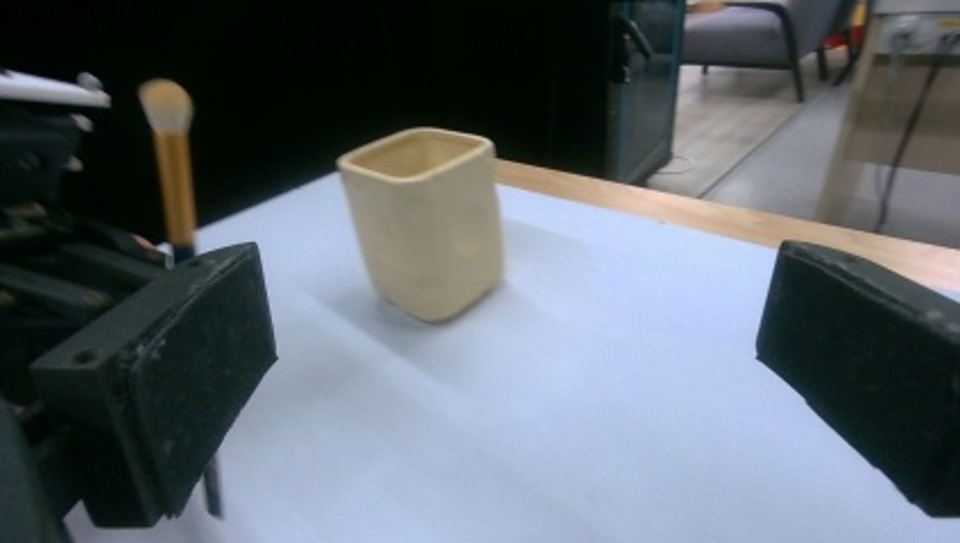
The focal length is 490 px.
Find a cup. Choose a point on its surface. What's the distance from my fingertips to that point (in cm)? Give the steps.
Where the fingertips would meet: at (517, 300), depth ≈ 11.2 cm
Cup: at (424, 222), depth ≈ 29.7 cm
Forward = object depth - fingertip depth = 29.7 - 11.2 = 18.5 cm
Right of the fingertips ≈ -4.2 cm
Down from the fingertips ≈ -3.6 cm
Distance = √(forward² + right² + down²) = √(18.5² + (-4.2)² + (-3.6)²) = 19.3 cm
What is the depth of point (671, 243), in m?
0.40
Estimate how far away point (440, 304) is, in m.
0.33
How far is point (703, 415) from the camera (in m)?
0.26
